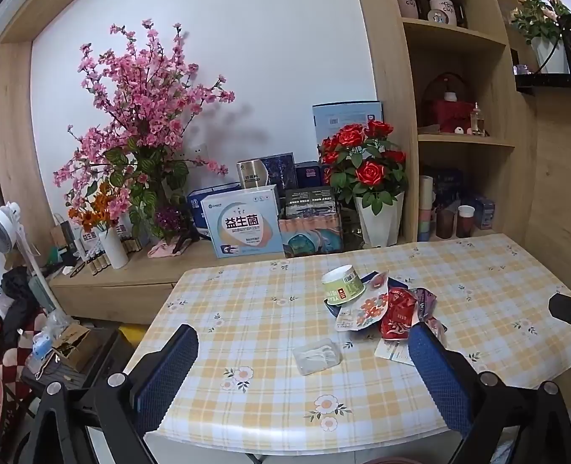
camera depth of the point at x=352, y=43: 0.85 meters
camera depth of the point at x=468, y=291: 0.52 meters
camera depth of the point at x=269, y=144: 1.06 meters
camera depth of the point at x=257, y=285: 0.71 meters
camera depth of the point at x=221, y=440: 0.32 meters
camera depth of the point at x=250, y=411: 0.36 meters
